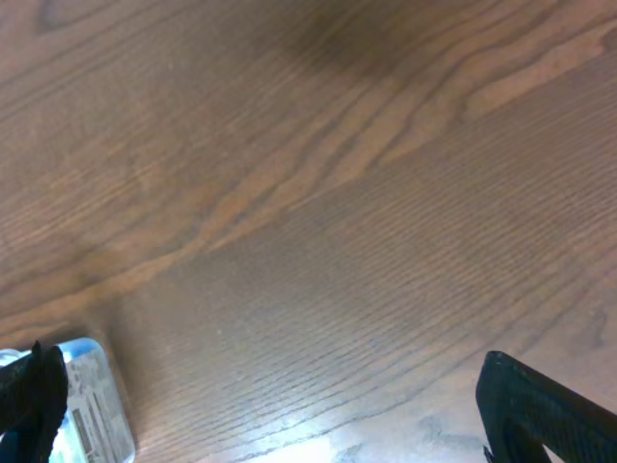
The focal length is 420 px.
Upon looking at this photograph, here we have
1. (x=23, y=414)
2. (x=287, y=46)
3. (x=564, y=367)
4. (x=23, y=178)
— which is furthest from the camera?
(x=23, y=178)

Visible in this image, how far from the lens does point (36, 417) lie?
0.261 ft

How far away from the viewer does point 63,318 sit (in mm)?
343

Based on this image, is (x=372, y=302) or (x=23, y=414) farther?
(x=372, y=302)

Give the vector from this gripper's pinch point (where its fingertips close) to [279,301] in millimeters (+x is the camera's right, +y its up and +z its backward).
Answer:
(-14, -20, -229)

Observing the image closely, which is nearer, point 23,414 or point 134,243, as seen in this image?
point 23,414

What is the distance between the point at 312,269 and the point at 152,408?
0.577ft

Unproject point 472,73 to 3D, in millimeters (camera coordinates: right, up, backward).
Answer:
(119, 115, -314)

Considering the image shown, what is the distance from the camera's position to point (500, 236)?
308mm

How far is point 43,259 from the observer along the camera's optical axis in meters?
0.347

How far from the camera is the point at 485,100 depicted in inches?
12.28

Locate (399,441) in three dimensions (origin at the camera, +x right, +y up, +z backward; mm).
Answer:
(65, -153, -310)

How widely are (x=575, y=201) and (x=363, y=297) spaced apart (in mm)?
160

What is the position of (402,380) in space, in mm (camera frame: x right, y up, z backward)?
(68, -108, -312)

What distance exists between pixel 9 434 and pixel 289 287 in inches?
9.91

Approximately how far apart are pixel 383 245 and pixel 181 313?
16.9cm

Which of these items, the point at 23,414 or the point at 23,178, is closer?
the point at 23,414

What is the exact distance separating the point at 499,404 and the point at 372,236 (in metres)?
0.229

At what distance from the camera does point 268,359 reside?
323 millimetres

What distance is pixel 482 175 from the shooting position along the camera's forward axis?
31.1cm

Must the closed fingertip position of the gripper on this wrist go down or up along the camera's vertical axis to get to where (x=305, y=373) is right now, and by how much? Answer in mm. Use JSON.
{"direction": "down", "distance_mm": 74}

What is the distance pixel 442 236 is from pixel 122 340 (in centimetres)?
26.8

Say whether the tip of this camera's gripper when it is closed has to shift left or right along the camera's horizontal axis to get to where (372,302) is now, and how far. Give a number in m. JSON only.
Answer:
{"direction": "right", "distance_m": 0.055}

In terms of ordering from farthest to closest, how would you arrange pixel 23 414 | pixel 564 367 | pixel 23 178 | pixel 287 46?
pixel 23 178 > pixel 287 46 > pixel 564 367 > pixel 23 414

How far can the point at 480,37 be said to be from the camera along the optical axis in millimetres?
314

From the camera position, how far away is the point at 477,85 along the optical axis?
0.313 m

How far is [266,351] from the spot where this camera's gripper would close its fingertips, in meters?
0.237
